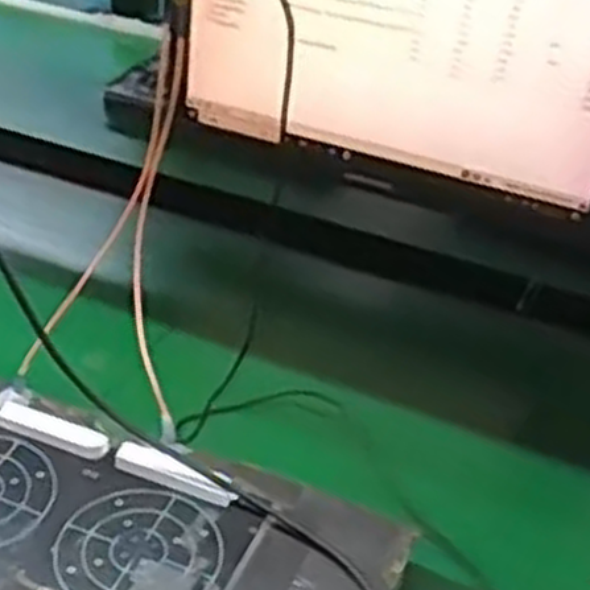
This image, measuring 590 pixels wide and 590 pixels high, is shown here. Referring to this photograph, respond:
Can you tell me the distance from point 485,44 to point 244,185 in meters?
0.247

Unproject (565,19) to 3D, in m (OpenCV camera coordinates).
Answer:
(0.178, -0.181, 0.748)

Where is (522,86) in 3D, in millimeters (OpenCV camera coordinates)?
(156, -143, 773)

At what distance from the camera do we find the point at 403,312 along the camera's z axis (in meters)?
0.950

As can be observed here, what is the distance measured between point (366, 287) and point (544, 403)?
18.5 cm

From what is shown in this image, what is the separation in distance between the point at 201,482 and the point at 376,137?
358 millimetres

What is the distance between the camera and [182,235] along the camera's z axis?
96.5 centimetres

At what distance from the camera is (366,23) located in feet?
2.624

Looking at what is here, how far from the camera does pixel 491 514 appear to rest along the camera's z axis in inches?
34.03

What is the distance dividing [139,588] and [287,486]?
111 mm

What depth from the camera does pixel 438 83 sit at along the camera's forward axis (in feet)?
2.617

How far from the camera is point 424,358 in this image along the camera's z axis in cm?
95.1

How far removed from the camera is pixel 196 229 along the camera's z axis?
3.152 feet

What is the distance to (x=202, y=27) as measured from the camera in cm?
83.8

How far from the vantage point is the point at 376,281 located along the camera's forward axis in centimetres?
94.8

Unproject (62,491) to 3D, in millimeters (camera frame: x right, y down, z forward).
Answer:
(-132, 112, 574)
